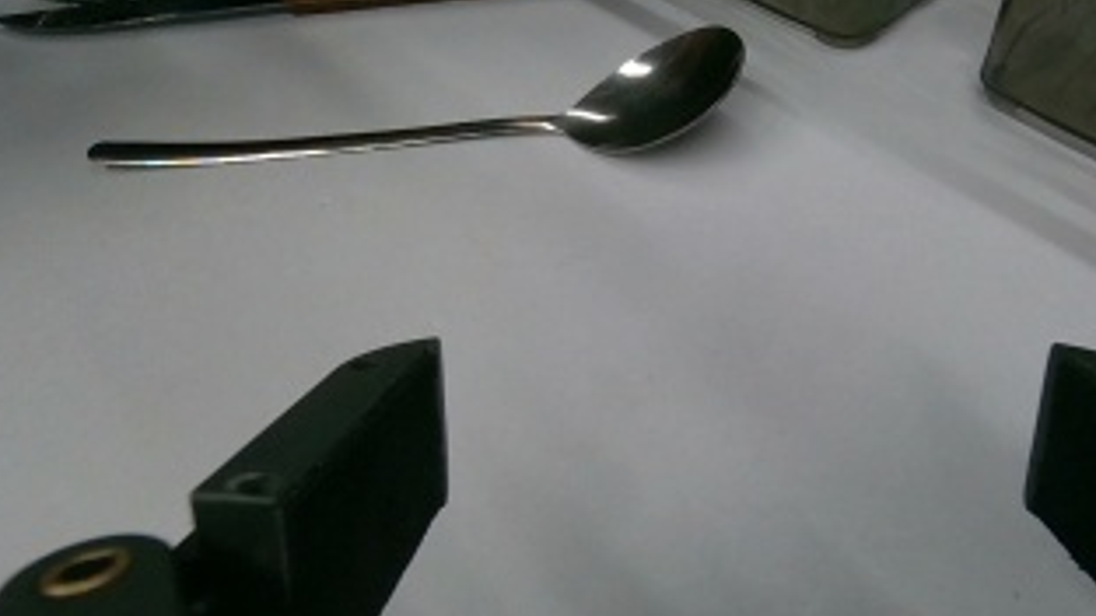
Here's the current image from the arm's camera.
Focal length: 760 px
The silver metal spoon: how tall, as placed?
2.1 centimeters
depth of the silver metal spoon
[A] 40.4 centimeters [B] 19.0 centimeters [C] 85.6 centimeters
B
